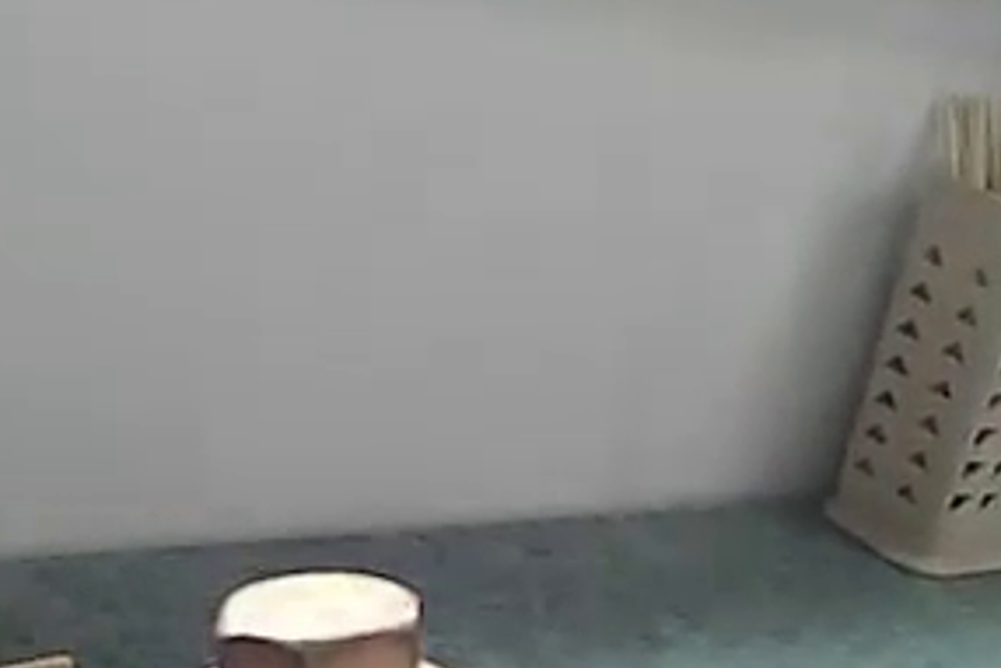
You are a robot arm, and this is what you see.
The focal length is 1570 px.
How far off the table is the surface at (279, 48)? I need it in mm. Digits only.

179

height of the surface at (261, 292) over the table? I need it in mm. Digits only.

96

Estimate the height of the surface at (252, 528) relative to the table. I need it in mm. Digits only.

0

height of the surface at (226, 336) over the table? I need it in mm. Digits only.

80

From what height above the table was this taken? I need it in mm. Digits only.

268

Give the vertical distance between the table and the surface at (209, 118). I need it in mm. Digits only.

155

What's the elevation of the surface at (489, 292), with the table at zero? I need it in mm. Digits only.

98

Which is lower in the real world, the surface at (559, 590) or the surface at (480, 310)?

surface at (559, 590)

